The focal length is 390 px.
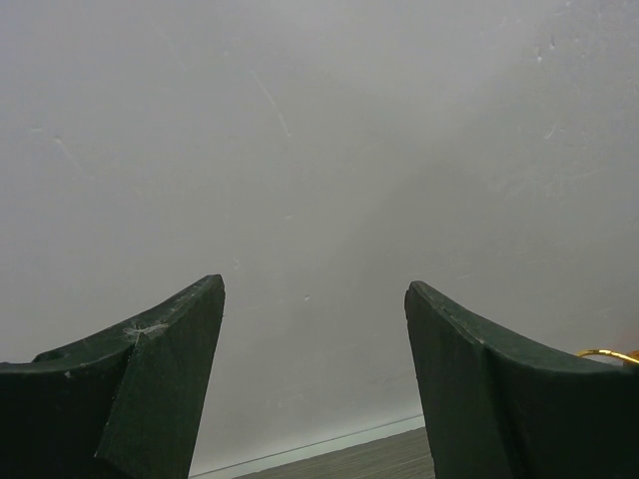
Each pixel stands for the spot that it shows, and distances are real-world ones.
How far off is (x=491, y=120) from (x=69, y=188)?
40.1cm

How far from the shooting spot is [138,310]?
398mm

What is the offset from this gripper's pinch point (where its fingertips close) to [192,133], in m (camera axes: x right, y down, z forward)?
(-0.108, -0.111, 0.188)

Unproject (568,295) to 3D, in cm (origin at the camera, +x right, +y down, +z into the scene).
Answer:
(33.9, 7.4, 52.8)

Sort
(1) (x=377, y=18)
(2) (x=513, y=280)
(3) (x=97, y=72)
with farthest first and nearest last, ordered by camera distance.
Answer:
1. (2) (x=513, y=280)
2. (1) (x=377, y=18)
3. (3) (x=97, y=72)

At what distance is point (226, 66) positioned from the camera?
0.321 metres

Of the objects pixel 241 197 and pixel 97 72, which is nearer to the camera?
pixel 97 72

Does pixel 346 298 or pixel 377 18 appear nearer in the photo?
pixel 377 18

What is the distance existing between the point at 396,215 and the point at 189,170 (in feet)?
0.697

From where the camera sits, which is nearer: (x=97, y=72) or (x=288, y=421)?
(x=97, y=72)

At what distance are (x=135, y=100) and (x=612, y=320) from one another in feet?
2.229

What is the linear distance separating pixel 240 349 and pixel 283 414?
12.5cm

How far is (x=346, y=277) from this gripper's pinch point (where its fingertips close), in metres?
0.290

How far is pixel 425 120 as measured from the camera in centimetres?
37.8

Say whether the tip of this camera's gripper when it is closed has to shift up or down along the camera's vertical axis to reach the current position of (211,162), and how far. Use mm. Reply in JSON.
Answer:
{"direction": "up", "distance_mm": 88}

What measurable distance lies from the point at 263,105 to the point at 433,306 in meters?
0.277

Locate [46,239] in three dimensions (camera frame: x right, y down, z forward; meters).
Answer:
(-0.245, -0.001, 0.348)

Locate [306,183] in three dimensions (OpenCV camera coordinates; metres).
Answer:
(-0.013, -0.056, 0.379)

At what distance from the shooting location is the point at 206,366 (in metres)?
0.128

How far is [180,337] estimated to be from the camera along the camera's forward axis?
0.103 meters

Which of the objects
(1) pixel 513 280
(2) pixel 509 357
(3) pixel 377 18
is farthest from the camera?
(1) pixel 513 280

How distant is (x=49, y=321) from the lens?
1.251ft

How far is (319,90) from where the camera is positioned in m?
0.346

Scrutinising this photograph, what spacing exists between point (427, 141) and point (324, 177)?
10.9 cm

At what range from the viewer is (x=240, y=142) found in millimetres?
350

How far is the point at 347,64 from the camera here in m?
0.342

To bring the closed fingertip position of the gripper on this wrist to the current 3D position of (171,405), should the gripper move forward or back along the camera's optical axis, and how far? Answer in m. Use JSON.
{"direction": "back", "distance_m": 0.052}
